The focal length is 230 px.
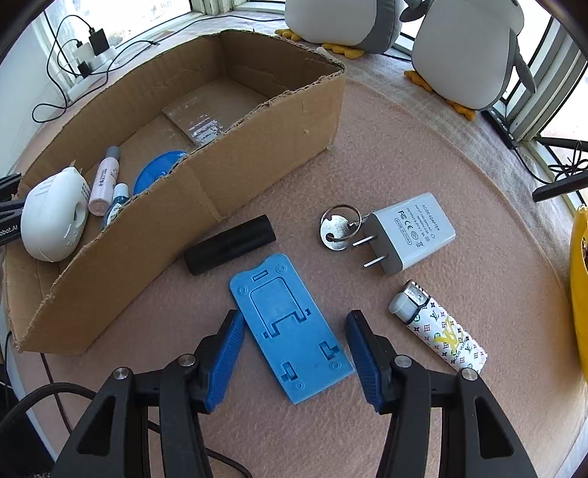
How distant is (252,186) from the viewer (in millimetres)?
132

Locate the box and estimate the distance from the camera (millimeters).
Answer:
(232, 177), 111 millimeters

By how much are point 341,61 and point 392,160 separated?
18.0 cm

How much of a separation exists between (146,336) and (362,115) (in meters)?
0.24

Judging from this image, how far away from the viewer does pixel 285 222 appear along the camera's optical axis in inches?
5.61

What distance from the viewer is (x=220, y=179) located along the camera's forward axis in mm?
105

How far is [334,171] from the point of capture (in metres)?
0.16

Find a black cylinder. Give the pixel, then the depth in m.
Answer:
(230, 243), 0.124 m

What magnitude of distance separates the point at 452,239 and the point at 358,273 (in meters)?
0.06

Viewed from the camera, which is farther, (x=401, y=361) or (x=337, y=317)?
(x=337, y=317)

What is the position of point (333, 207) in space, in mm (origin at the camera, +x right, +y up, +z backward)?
(24, 20, -143)

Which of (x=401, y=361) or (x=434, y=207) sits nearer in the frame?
(x=401, y=361)

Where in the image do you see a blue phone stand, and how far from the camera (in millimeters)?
[289, 325], 115 millimeters

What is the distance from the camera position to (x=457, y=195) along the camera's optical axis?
6.04 inches

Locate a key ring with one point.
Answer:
(337, 229)

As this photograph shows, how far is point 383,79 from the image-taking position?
21.7 centimetres

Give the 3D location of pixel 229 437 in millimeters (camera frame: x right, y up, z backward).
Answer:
(-37, -111, -94)

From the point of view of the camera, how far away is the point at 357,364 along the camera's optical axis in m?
0.09

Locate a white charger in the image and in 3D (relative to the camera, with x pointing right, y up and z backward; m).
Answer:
(411,232), at (0.063, 0.004, -0.116)

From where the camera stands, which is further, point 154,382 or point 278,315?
point 278,315

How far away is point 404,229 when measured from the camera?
116 millimetres

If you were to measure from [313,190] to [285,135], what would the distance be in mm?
46

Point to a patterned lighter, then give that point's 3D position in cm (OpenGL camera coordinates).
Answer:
(439, 329), at (8.2, -4.9, -10.7)
